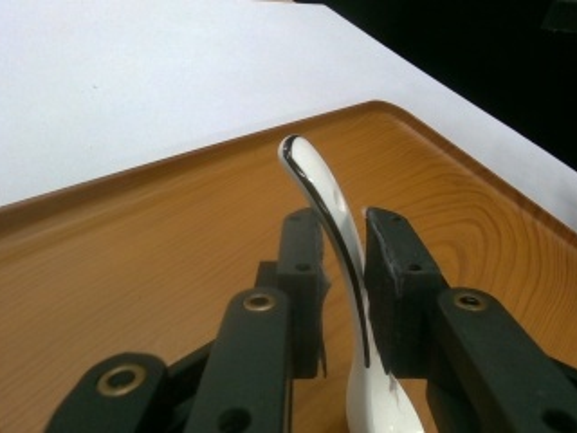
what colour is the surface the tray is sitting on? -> it's white.
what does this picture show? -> a dark robot gripper has its two fingers on either side of a curved white handle with a dark stripe, above a brown wood-grain tray.
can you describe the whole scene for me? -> a black two-fingered gripper reaches in from the bottom of the view, with a glossy white, curved utensil that looks like a spoon standing between its fingers. behind it is a brown tray with a wood-grain pattern and a raised rim, resting on a white surface. the top right corner of the background is very dark.
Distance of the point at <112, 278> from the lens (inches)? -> 6.4 inches
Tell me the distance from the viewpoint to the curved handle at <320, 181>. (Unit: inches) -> 3.4 inches
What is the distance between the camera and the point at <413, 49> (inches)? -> 46.1 inches
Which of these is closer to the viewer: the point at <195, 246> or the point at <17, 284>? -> the point at <17, 284>
